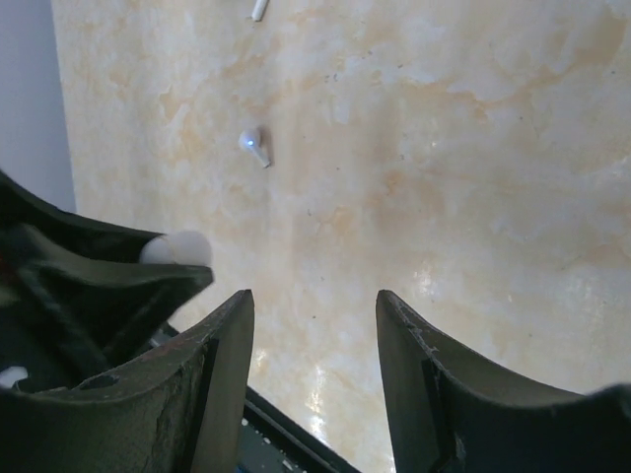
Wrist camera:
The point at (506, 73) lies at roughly 18.6 cm from the camera.
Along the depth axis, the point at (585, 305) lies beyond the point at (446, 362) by 9.5 cm.
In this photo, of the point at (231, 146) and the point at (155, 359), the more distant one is the point at (231, 146).
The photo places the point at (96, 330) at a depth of 21.4 cm.
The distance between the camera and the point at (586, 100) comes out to 16.6 cm.
